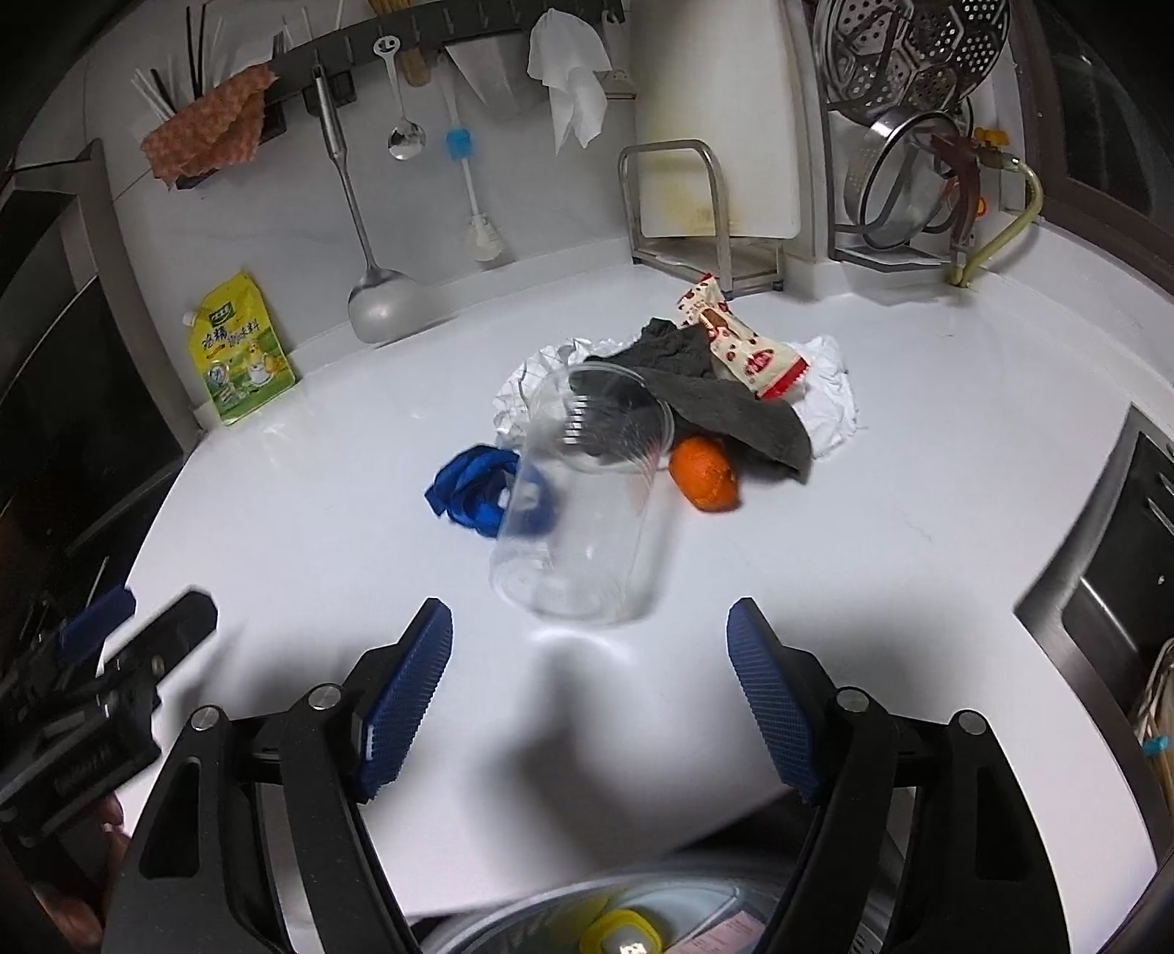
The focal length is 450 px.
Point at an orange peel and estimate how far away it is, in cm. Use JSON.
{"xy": [703, 474], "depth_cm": 19.6}
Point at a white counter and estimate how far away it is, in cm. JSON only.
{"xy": [293, 514], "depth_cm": 26.9}
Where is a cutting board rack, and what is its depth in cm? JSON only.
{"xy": [720, 232], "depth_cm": 36.1}
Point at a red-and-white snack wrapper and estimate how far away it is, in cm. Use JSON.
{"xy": [741, 350], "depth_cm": 23.1}
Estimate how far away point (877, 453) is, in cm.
21.6
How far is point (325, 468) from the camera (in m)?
0.30
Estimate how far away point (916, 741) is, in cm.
6.2
